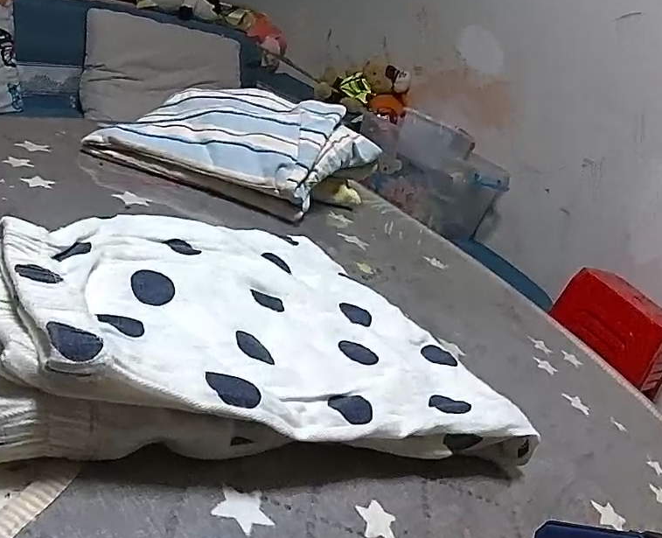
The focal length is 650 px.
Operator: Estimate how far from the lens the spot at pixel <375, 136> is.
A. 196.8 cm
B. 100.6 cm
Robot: A
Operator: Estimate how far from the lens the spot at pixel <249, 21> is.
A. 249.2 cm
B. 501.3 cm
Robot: A
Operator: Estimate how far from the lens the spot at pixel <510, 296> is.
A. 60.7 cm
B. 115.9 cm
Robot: A
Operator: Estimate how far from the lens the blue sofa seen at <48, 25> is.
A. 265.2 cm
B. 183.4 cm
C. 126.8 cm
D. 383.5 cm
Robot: B
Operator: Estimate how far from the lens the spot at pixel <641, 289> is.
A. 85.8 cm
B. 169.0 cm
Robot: B
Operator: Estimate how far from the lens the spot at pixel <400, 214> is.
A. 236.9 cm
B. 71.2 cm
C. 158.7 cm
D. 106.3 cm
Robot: B
